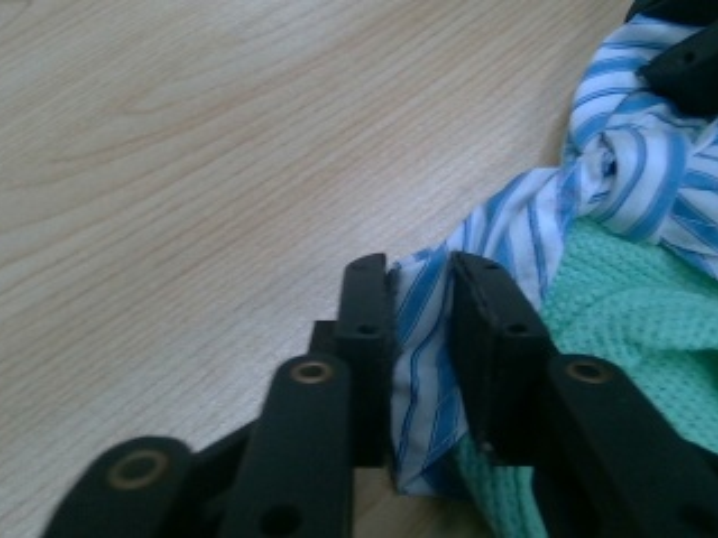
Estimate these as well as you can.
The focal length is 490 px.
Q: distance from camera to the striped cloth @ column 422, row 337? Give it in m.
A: It's about 0.091 m away.
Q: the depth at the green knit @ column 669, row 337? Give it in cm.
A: Close to 8.6 cm.
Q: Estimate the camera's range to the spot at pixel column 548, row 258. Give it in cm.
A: It's about 9.0 cm away.
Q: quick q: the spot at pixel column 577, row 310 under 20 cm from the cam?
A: yep
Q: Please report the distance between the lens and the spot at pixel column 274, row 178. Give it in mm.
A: Around 124 mm.
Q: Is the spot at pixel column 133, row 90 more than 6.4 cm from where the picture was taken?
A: yep
